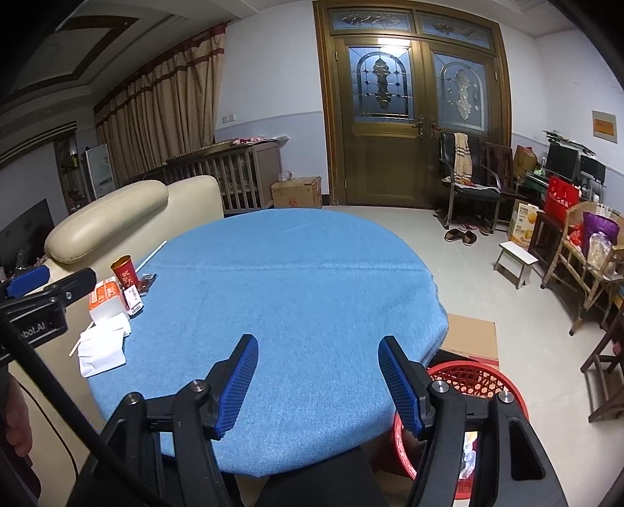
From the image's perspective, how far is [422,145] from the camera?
2.232m

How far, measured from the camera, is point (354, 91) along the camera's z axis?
6.734 ft

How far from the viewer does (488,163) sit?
6.434 ft

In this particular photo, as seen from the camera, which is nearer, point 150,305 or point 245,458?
point 245,458

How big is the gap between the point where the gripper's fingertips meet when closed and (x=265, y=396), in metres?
0.213

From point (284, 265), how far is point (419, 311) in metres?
0.318

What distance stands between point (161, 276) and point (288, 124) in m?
2.494

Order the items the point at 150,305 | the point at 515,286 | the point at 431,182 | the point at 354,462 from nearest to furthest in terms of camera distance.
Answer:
1. the point at 354,462
2. the point at 150,305
3. the point at 515,286
4. the point at 431,182

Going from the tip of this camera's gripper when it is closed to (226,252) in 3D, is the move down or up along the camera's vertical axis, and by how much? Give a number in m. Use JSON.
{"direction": "up", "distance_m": 0.101}

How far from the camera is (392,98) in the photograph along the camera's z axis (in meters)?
2.011

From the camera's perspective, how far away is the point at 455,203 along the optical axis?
238.6 centimetres

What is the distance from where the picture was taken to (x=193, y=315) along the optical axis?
434mm

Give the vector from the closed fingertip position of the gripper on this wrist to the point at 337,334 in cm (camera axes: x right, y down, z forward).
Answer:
(3.4, 5.8, 24.4)

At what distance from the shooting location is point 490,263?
157.8cm

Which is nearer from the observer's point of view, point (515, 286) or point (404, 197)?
point (515, 286)

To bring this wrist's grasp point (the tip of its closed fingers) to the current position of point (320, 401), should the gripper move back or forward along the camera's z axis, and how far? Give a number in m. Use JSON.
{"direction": "forward", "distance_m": 0.148}

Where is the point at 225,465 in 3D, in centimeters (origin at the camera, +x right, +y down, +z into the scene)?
(-10.5, 22.1, 19.9)

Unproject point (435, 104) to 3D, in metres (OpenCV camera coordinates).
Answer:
(1.327, -1.890, 1.912)

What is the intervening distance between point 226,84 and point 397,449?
3458 millimetres

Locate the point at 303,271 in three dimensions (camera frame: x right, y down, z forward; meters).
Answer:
(-0.027, -0.008, 0.534)

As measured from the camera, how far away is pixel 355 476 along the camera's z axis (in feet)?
0.741

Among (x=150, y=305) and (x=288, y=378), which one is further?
(x=150, y=305)

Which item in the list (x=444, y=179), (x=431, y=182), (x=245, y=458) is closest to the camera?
(x=245, y=458)

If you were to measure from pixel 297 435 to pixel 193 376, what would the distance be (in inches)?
7.32

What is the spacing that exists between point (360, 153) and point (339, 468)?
2.816 meters

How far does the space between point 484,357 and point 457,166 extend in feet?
7.761

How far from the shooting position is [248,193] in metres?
2.249
